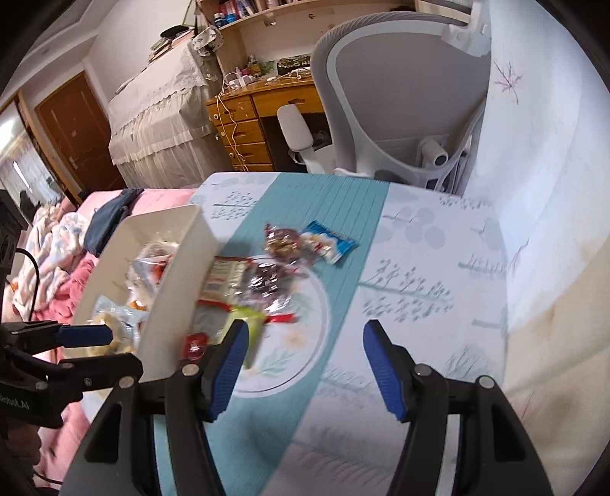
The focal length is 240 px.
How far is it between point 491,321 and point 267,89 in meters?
1.229

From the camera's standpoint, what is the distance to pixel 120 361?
0.090 meters

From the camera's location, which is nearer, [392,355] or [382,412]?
[392,355]

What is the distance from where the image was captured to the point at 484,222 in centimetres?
30.9

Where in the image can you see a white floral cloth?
(534, 190)

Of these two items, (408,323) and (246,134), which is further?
(246,134)

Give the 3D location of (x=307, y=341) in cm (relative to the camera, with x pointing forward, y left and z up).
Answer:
(26.8, -0.2, -9.3)

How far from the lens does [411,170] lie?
458 mm

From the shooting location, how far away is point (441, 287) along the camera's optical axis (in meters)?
0.269

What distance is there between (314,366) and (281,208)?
0.274 m

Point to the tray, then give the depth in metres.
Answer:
(177, 282), 0.277 metres

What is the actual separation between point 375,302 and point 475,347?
0.145 m

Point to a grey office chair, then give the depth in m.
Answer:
(400, 111), 0.381 m

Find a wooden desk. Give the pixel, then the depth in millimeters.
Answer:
(251, 114), 1056 millimeters

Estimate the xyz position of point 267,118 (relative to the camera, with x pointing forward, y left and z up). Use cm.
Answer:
(112.5, 21.8, 81.8)

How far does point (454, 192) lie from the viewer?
561 millimetres

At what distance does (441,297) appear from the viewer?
26.2cm

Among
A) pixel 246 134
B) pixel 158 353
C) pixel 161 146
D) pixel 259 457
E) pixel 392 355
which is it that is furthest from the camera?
pixel 161 146

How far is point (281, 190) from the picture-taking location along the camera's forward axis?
0.443 m

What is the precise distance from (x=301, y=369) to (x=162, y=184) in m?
2.006

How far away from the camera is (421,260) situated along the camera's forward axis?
0.975 feet
